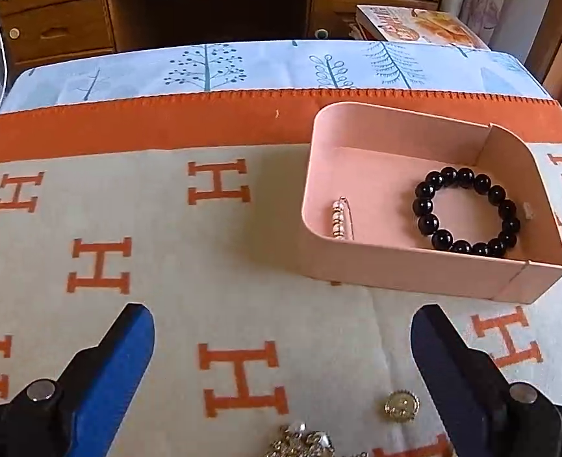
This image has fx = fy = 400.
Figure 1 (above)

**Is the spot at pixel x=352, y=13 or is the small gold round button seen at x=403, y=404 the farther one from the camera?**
The spot at pixel x=352, y=13

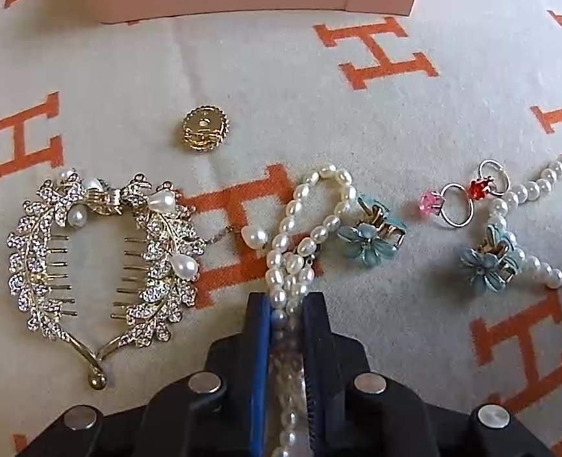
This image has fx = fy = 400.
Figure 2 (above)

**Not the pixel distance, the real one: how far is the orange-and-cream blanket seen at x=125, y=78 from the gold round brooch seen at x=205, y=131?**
5.5 cm

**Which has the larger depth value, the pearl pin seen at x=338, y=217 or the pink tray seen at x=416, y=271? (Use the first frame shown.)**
The pearl pin

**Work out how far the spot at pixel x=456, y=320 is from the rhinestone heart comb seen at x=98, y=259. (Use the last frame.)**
13.0 cm

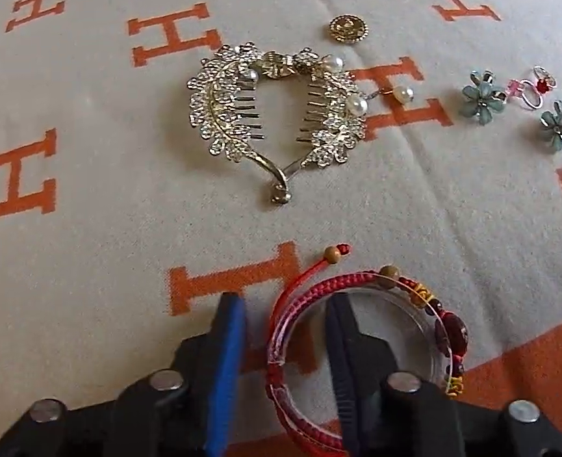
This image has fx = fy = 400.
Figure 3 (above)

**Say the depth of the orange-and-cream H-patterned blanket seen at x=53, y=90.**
17.0 cm

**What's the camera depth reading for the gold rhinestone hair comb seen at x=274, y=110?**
16.3 cm

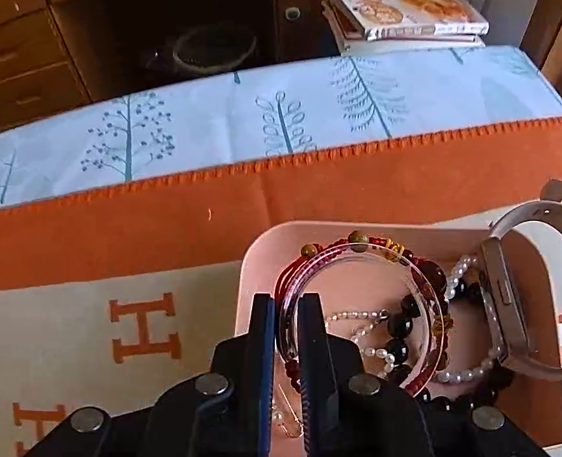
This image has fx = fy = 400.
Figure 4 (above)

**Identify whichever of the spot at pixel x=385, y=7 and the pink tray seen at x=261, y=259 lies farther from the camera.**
The spot at pixel x=385, y=7

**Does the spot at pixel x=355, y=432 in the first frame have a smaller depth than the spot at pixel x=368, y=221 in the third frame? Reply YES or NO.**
NO

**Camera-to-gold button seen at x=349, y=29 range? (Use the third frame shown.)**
18.1 cm

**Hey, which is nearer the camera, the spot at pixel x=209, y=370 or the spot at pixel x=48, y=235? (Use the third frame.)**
The spot at pixel x=209, y=370

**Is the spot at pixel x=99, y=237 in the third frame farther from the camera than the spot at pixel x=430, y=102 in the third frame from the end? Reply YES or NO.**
NO

